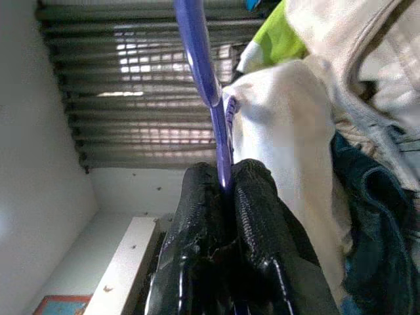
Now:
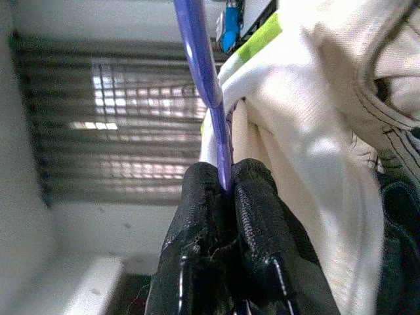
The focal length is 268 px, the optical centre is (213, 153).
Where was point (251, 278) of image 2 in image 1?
on the gripper
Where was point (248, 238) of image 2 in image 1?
on the gripper
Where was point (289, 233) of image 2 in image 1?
on the gripper
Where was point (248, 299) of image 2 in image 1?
on the gripper
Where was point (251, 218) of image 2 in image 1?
on the gripper
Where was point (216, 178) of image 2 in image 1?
on the gripper
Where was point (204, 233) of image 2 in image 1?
on the gripper
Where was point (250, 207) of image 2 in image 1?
on the gripper
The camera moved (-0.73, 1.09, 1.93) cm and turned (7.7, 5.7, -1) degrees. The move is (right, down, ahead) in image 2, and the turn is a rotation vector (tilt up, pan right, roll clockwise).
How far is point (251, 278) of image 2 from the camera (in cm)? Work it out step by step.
In image 1: it moves with the camera, so can't triangulate
Estimated depth ≈ 5.9 cm
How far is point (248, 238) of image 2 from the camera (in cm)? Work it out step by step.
In image 1: it moves with the camera, so can't triangulate
Estimated depth ≈ 6.2 cm
